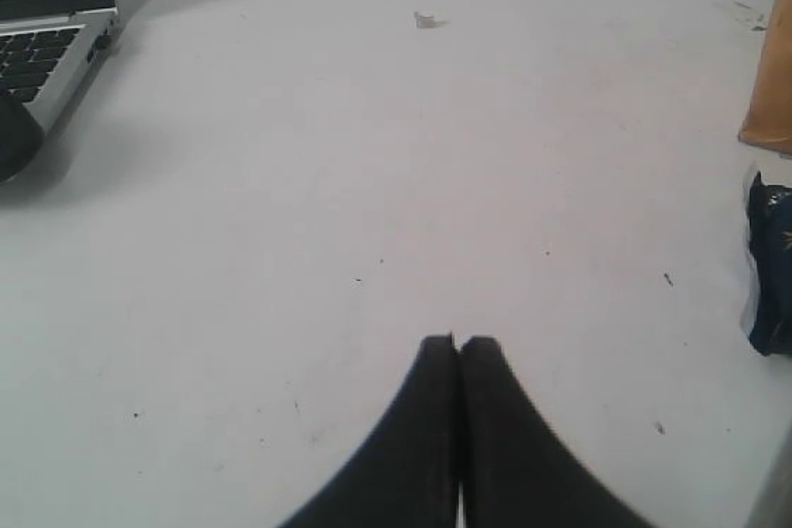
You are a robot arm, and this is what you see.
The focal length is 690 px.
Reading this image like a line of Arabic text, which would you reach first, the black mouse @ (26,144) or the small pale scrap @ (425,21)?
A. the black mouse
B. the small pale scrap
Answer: B
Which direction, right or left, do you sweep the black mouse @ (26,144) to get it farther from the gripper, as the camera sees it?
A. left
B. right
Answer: A
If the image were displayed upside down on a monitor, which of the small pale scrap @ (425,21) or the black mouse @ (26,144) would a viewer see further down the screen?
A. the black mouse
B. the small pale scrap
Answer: B
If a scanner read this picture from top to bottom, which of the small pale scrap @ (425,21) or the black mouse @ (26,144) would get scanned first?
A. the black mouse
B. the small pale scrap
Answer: B
